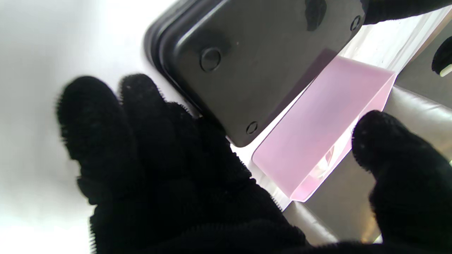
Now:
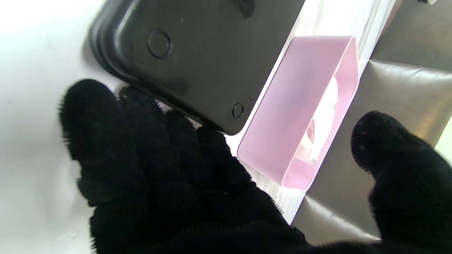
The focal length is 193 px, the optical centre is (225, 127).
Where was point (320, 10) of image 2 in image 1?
[365, 31]
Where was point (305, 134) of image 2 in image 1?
[324, 157]
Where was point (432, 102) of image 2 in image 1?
[439, 141]
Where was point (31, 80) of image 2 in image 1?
[93, 69]
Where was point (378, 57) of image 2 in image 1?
[399, 83]
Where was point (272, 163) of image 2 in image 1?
[284, 176]
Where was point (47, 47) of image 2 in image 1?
[114, 39]
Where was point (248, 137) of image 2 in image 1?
[265, 144]
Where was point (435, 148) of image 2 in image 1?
hidden
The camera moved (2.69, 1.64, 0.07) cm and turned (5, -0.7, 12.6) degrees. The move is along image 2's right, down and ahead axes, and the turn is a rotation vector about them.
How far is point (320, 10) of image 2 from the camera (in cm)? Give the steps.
In image 1: (365, 31)
Lens distortion: small
Without the rotation = (365, 31) rotated by (-5, 0.7, -12.6) degrees = (341, 23)
Shift in x = 341 - 320 = 21 px
Pixels from centre = 341 - 225 = 116 px
Depth = (focal length * move right - pixels from centre * move ahead) / shift = (193 * 2.69 - 116 * 0.07) / 21 = (519.17 - 8.12) / 21 = 511.05 / 21 = 24.3 cm
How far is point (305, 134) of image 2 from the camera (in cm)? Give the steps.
In image 1: (324, 157)
Lens distortion: small
Without the rotation = (324, 157) rotated by (-5, 0.7, -12.6) degrees = (334, 151)
Shift in x = 334 - 305 = 29 px
Pixels from centre = 334 - 225 = 109 px
Depth = (focal length * move right - pixels from centre * move ahead) / shift = (193 * 2.69 - 109 * 0.07) / 29 = (519.17 - 7.63) / 29 = 511.54 / 29 = 17.6 cm
